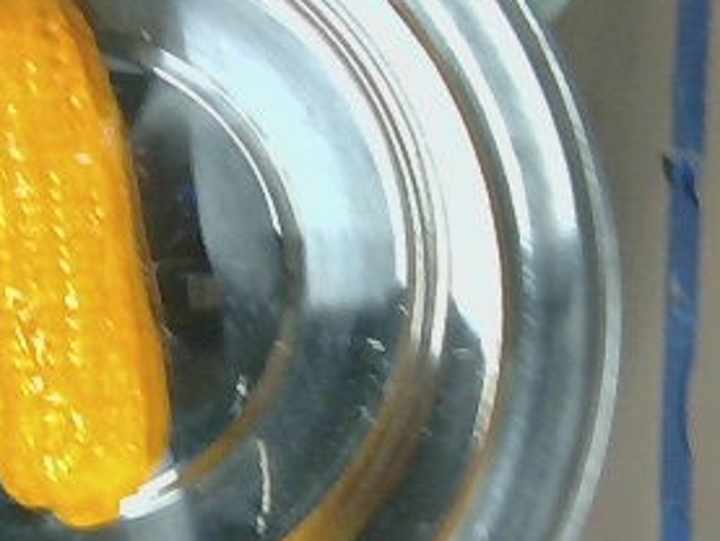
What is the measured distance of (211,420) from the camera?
1.057ft

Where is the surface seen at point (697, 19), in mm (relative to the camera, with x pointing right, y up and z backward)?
(98, 74, -361)

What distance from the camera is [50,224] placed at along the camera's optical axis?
266mm

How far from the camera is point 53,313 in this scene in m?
0.27

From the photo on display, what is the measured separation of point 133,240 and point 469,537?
10.2 centimetres

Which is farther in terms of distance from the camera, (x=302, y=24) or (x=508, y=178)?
(x=302, y=24)

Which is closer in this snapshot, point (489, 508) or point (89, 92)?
point (489, 508)

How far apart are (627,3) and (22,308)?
0.20 metres

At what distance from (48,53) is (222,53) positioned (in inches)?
2.08

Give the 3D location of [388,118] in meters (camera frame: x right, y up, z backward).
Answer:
(0.007, 0.036, -0.286)

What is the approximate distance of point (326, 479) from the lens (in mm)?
316

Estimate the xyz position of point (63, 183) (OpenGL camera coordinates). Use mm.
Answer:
(-67, 20, -265)

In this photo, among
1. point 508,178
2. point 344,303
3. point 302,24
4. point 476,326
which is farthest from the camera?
point 344,303

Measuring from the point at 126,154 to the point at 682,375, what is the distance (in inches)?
7.42

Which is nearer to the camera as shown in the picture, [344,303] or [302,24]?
[302,24]

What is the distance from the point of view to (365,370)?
0.32 metres

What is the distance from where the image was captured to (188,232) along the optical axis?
31.5cm

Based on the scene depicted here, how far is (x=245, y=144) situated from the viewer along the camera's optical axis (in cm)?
31.3

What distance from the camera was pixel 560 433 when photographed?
0.23 meters

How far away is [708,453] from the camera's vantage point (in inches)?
14.87

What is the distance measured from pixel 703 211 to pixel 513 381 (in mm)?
154

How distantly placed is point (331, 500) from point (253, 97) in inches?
4.16

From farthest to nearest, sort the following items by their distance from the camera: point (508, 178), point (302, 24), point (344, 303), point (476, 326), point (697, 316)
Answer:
point (697, 316) > point (344, 303) > point (302, 24) > point (476, 326) > point (508, 178)
